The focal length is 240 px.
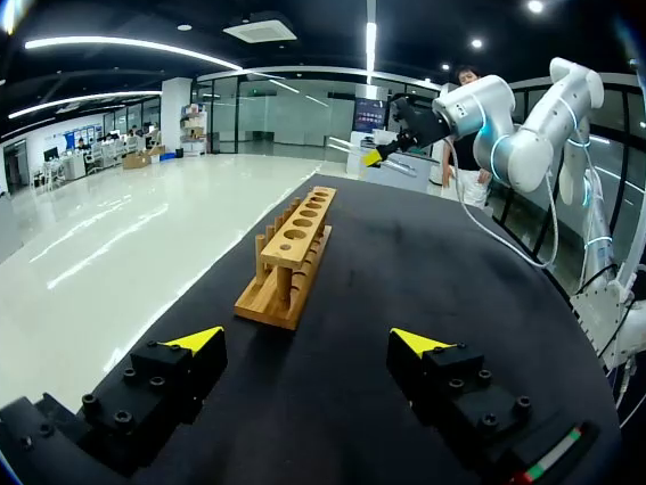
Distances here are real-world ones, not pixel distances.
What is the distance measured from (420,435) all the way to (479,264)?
1.206ft

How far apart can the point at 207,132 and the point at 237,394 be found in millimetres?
6983

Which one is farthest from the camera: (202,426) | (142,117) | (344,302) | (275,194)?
(142,117)

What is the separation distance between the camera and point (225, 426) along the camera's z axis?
0.132 metres

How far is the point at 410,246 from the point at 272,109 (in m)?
6.261

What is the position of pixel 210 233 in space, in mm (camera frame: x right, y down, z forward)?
(-1095, -85, 2154)

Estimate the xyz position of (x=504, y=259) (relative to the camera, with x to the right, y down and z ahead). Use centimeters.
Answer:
(41.7, 3.7, 43.6)

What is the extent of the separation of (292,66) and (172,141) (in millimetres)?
3695

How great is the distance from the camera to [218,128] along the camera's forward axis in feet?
18.373

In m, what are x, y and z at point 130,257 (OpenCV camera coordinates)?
(-1.694, 0.132, 1.614)

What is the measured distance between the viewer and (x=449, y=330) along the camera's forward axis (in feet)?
0.810

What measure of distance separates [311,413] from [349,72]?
20.043 ft

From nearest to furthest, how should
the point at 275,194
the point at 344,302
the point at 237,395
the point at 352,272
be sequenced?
the point at 237,395, the point at 344,302, the point at 352,272, the point at 275,194

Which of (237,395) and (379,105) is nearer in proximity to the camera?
(237,395)

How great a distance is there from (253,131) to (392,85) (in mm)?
3777

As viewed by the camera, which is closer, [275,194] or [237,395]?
[237,395]

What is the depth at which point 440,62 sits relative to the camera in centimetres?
323.5

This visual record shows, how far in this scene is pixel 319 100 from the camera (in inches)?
210.13

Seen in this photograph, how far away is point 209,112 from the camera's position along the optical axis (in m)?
5.358

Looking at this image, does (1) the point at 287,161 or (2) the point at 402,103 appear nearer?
(2) the point at 402,103

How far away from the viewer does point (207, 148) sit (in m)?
5.707

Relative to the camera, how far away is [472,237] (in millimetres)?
526

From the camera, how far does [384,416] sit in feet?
0.508
